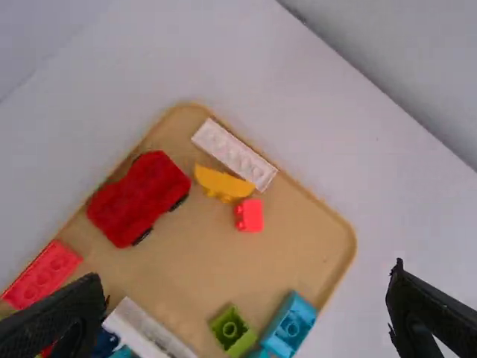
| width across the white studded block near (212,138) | 3 centimeters |
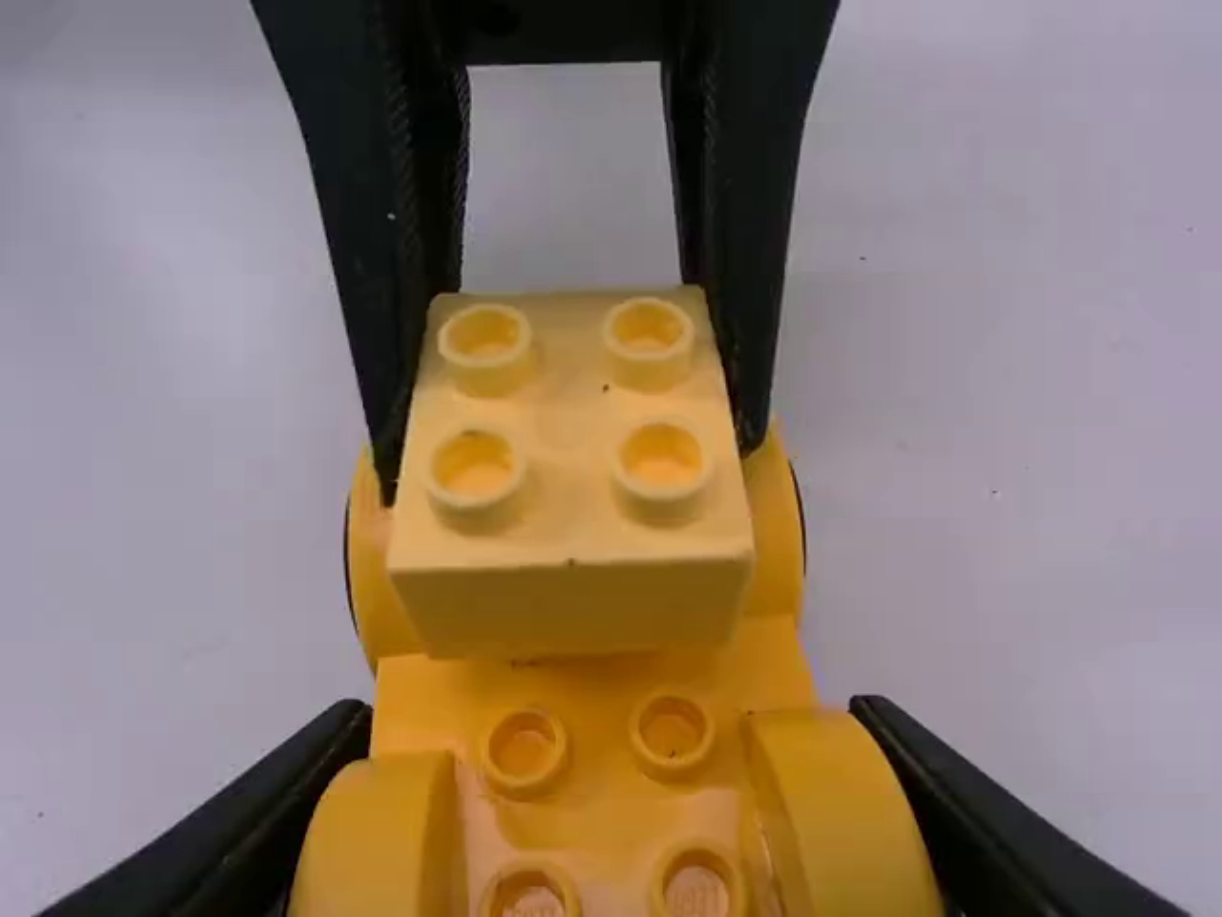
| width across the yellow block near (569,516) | 3 centimeters |
